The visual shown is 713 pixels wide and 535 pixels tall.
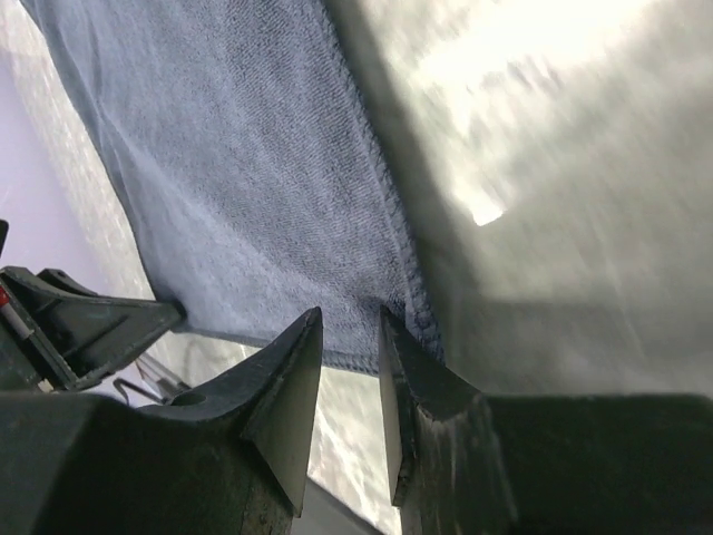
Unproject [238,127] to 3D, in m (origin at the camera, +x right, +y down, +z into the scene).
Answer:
(-0.050, -0.055, 0.173)

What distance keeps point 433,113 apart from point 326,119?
0.038m

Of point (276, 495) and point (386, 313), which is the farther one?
point (386, 313)

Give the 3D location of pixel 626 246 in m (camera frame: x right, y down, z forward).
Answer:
(0.051, -0.004, 0.085)

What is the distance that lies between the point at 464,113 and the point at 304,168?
6.6 centimetres

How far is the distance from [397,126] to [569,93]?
4.6 centimetres

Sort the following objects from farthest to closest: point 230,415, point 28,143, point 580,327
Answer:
1. point 28,143
2. point 580,327
3. point 230,415

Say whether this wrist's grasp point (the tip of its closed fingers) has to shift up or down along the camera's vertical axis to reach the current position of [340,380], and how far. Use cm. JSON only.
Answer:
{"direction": "down", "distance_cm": 3.4}

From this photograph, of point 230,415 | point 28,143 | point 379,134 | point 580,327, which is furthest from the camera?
point 28,143

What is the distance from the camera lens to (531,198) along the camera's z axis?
0.096 meters

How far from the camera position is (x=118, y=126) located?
277mm

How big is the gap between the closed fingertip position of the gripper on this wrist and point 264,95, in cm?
8.3

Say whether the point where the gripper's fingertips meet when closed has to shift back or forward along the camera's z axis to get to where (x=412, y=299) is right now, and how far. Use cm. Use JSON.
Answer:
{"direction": "back", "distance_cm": 2.1}

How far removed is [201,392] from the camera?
0.079m

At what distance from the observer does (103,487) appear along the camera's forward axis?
0.113ft

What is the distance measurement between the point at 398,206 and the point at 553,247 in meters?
0.044

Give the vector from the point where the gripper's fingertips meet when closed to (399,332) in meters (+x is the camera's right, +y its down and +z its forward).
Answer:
(0.015, 0.000, -0.032)

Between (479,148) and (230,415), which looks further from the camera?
(479,148)

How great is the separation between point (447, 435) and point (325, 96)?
0.108m

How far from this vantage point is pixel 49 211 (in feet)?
2.193

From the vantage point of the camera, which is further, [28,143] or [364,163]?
[28,143]

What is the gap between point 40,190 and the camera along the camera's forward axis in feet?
2.170

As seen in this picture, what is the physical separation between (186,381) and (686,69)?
52.2 centimetres

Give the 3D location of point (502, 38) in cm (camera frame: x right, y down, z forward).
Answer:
(2.8, -4.6, 8.7)

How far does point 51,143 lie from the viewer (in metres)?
0.552

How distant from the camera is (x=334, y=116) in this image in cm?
12.9

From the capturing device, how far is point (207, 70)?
174 mm
